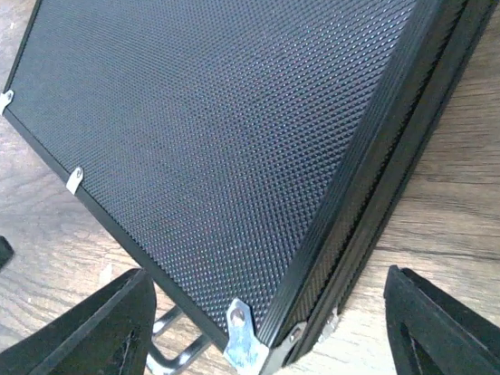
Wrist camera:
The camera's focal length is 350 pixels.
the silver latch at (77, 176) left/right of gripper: left
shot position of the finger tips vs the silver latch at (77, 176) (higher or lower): lower
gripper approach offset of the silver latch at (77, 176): 10.2 centimeters
